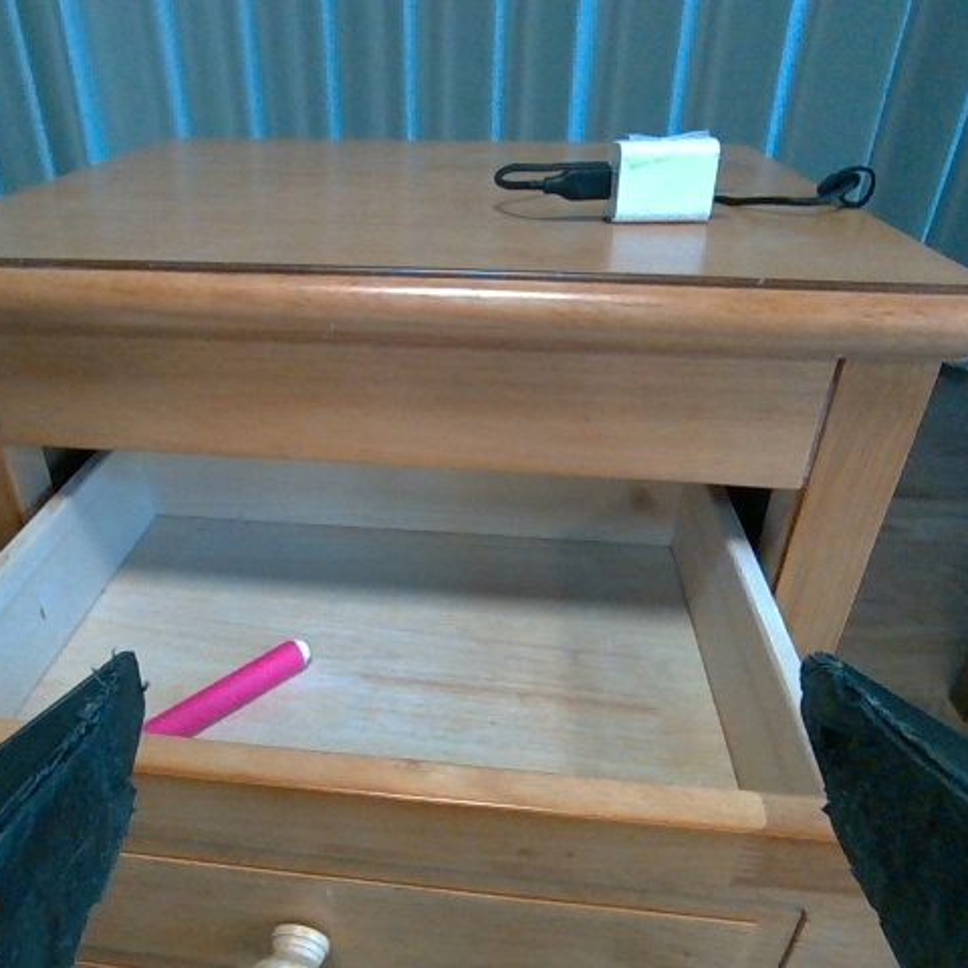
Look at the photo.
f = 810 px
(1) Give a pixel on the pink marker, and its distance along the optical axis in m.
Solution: (224, 690), 0.384 metres
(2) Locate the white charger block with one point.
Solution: (666, 180)
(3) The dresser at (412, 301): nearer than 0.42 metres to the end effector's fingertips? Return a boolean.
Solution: true
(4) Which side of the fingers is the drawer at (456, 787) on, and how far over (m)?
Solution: right: 0.010
